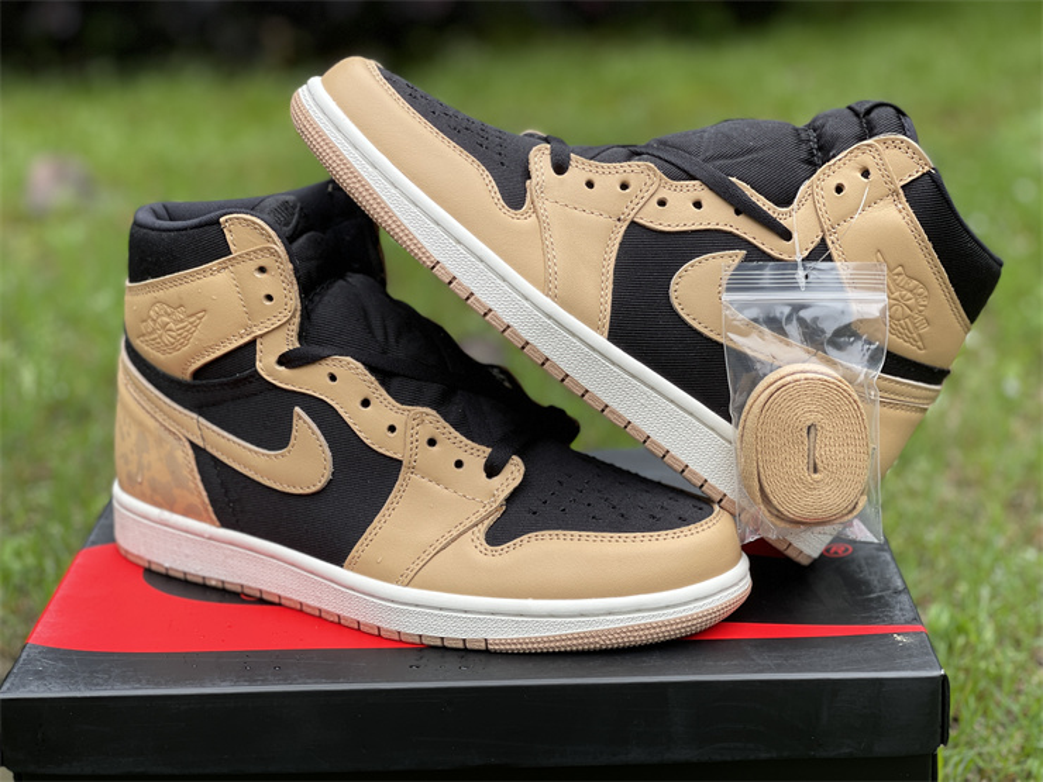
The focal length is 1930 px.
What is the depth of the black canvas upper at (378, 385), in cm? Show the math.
Edges: (124, 333), (735, 533)
True size across the line of sight ≈ 26.1 cm
Size in the image = √((735 - 124)² + (533 - 333)²) = 643 px
Distance from the camera = focal length × true size / size in the image = 1930 × 26.1 / 643 = 78.3 cm
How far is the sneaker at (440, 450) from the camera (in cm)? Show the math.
Edges: (115, 382), (748, 562)
True size across the line of sight ≈ 26.8 cm
Size in the image = √((748 - 115)² + (562 - 382)²) = 658 px
Distance from the camera = focal length × true size / size in the image = 1930 × 26.8 / 658 = 78.6 cm
